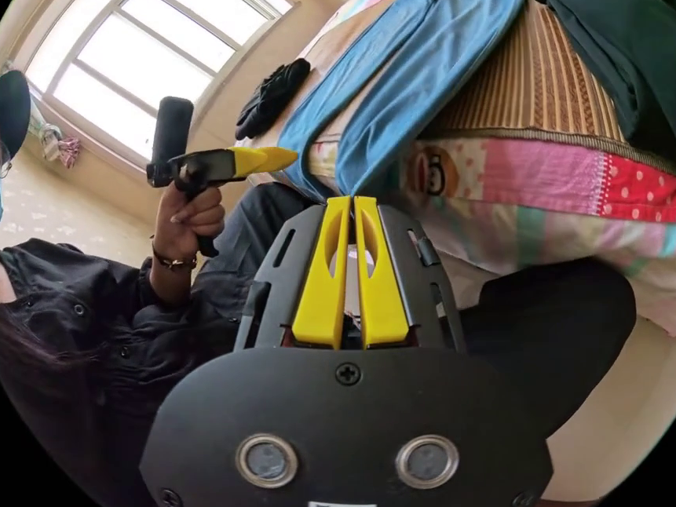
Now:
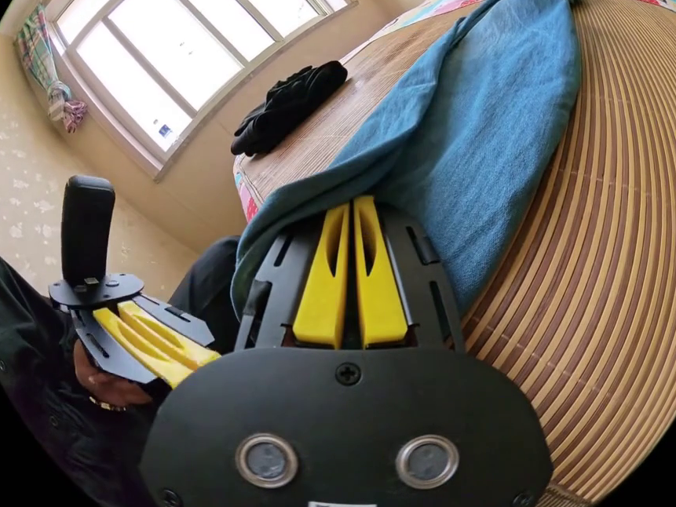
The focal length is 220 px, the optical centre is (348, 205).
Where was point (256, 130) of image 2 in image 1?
[260, 113]
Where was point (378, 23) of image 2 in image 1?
[321, 19]
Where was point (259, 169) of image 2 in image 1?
[267, 138]
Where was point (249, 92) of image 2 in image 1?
[226, 98]
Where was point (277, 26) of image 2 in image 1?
[234, 37]
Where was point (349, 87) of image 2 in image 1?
[315, 75]
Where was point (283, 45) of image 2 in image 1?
[245, 52]
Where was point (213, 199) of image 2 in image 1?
hidden
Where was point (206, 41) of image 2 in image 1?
[175, 63]
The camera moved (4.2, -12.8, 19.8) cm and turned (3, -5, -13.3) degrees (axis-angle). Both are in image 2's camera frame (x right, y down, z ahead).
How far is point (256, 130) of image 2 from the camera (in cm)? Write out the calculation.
Same point in image 1: (260, 113)
Lens distortion: too large to triangulate
Estimated depth ≈ 40.5 cm
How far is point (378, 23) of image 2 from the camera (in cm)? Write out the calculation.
Same point in image 1: (321, 19)
Lens distortion: too large to triangulate
Estimated depth ≈ 114.7 cm
